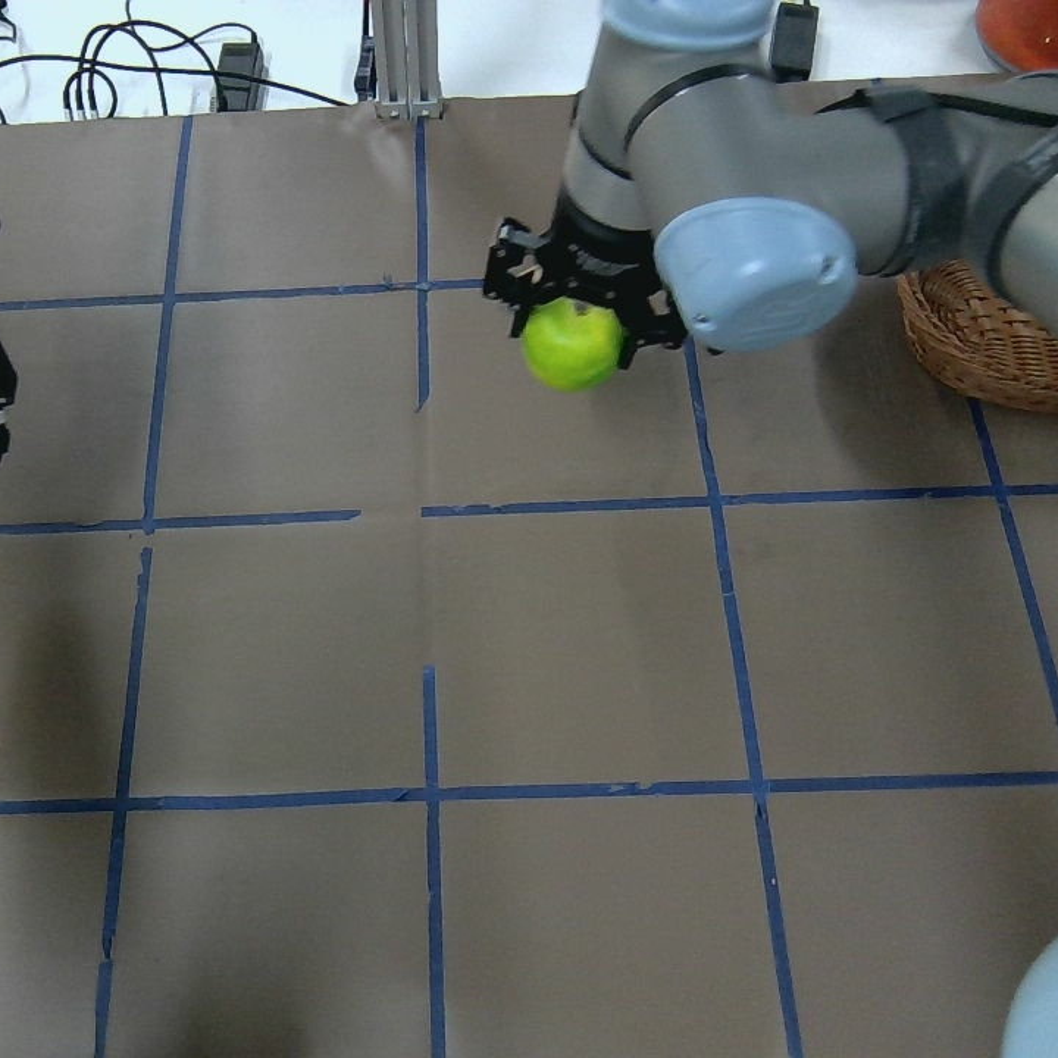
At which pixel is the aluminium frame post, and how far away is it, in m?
(406, 33), 0.974 m
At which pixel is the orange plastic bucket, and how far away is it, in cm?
(1054, 36), 109.4 cm
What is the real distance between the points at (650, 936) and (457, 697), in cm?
22.2
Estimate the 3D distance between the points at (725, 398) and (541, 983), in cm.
51.1
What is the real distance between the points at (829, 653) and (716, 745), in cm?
12.1
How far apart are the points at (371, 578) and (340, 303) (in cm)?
28.6
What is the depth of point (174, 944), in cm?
74.9
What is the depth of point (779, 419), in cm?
90.3
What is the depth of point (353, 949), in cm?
74.2
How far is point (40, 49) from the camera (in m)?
1.251
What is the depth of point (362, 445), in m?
0.914
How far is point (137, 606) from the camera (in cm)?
86.3
